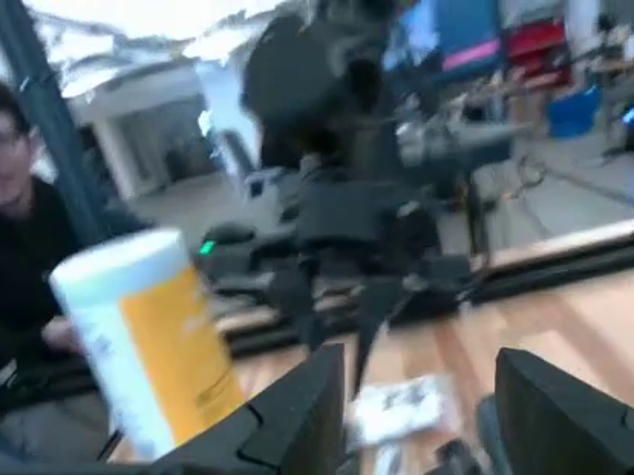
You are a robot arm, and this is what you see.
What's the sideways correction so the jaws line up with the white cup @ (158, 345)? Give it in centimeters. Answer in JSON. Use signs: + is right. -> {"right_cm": -18.4}
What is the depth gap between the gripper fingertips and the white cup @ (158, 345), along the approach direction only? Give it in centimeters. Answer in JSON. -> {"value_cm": 26.2}
